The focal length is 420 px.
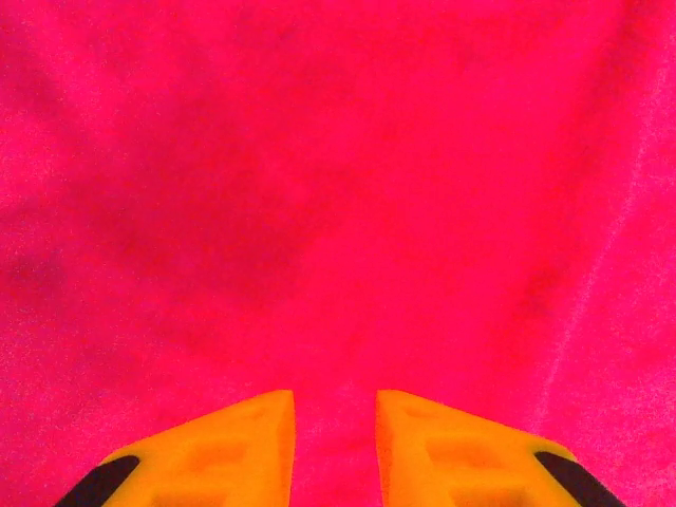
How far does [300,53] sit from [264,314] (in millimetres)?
65

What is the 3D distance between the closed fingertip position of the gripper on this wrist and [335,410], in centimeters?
4.3

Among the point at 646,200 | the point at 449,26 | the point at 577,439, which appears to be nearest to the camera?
the point at 449,26

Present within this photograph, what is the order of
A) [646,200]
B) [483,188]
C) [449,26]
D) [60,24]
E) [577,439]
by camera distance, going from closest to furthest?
[60,24] → [449,26] → [483,188] → [646,200] → [577,439]

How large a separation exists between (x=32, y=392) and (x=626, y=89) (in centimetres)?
18.0

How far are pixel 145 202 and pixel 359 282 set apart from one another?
0.059 meters

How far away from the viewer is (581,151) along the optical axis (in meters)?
0.122

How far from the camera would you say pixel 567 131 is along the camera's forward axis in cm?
11.8

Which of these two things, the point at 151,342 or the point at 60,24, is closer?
the point at 60,24

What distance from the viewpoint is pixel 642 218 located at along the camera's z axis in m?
0.141

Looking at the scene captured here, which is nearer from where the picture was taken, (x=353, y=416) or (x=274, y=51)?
(x=274, y=51)

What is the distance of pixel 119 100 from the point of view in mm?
84

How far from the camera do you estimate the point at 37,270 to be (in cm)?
9.2

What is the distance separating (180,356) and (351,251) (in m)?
0.053

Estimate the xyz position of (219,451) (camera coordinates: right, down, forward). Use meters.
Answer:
(-0.019, 0.034, 0.071)

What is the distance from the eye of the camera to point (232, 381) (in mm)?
118

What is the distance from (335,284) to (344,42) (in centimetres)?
6.0

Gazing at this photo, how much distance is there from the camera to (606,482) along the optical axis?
0.654ft

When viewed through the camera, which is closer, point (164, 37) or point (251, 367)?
point (164, 37)

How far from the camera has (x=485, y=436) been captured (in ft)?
0.224

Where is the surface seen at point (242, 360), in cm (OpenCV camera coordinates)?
(-2.5, 3.0, 11.6)

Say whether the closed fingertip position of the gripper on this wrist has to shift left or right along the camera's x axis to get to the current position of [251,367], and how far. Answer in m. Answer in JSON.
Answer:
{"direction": "left", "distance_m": 0.023}

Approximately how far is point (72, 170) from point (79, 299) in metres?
0.031

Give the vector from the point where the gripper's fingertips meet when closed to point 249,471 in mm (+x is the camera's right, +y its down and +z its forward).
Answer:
(-13, -4, -33)

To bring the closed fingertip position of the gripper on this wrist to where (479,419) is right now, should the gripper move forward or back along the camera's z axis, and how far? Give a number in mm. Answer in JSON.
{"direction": "back", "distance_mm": 19}

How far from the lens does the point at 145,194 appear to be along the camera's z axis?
0.302ft

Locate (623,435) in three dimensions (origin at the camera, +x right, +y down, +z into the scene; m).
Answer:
(0.135, 0.083, 0.189)
